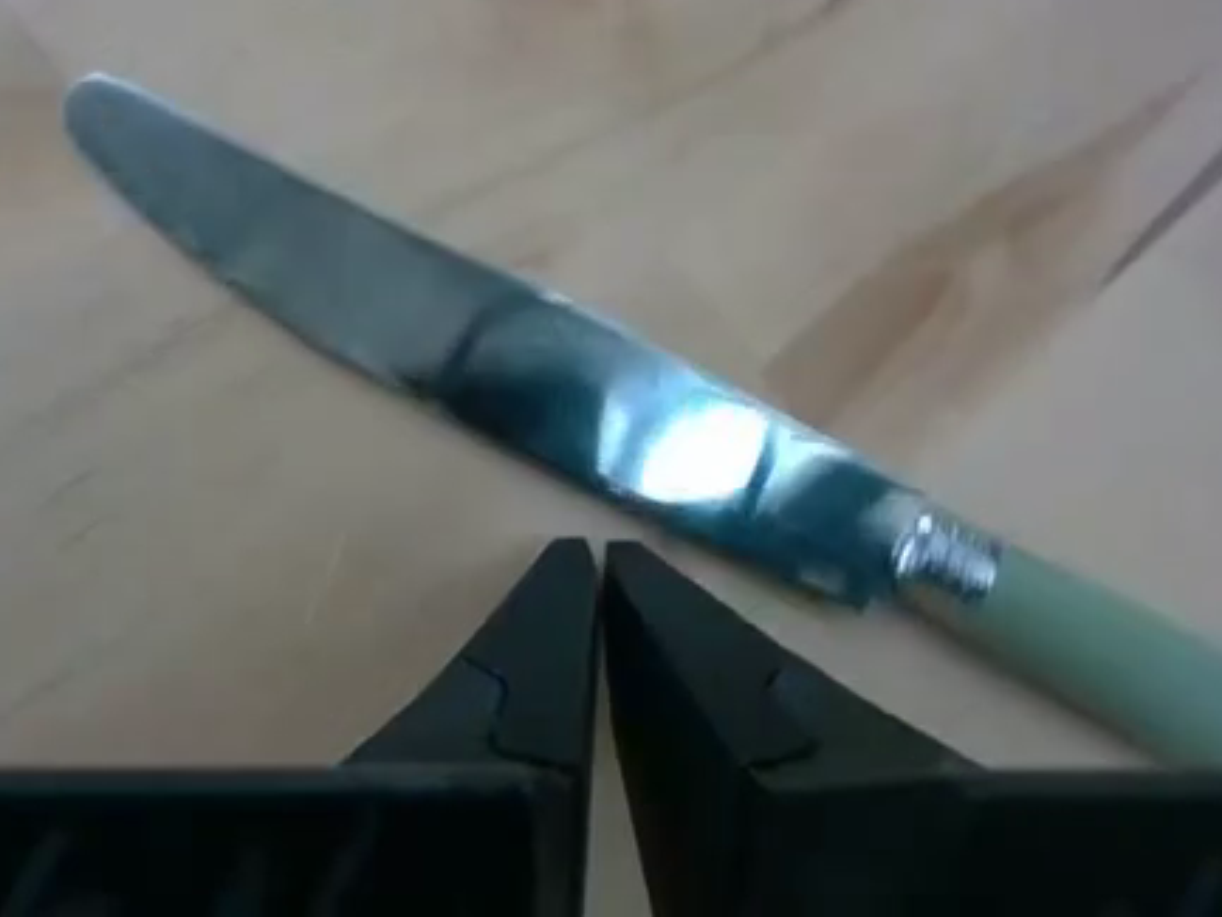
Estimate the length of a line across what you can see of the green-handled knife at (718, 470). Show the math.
Real size ≈ 2.0 cm
Endpoints: (687, 532), (755, 399)
Size in the image = √((755 - 687)² + (532 - 399)²) = 149 px
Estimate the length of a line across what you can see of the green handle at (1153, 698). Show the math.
Real size ≈ 1.6 cm
Endpoints: (1132, 741), (1187, 632)
Size in the image = √((1187 - 1132)² + (741 - 632)²) = 122 px
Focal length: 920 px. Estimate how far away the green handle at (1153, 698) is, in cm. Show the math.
Distance from the camera = focal length · real size / size in the image = 920 · 1.6 / 122 = 12.1 cm
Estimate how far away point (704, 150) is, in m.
0.123
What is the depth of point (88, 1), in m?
0.114
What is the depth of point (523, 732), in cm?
6.2
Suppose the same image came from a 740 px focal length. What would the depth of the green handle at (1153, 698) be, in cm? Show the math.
Distance from the camera = focal length · real size / size in the image = 740 · 1.6 / 122 = 9.7 cm
